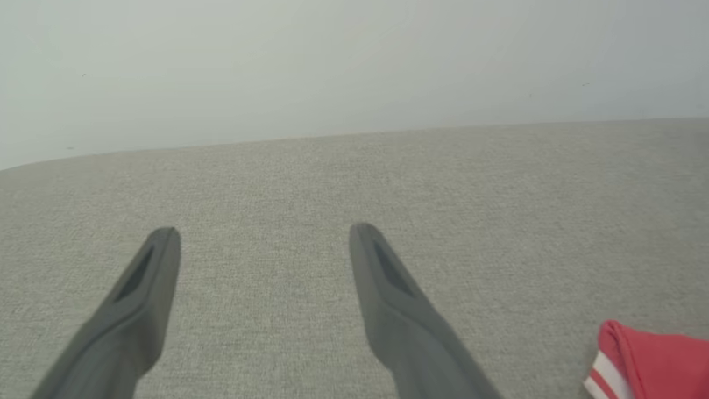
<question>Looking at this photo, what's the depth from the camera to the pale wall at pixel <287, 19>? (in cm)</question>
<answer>54.8 centimeters</answer>
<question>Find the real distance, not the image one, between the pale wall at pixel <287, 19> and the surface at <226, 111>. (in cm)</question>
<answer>15.5 centimeters</answer>
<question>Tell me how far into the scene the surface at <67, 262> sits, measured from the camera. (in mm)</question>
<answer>263 millimeters</answer>
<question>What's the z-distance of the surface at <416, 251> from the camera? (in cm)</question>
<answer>27.3 centimeters</answer>
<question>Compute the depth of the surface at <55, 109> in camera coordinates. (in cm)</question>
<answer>57.9 centimeters</answer>
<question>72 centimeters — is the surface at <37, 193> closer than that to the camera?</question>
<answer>Yep</answer>
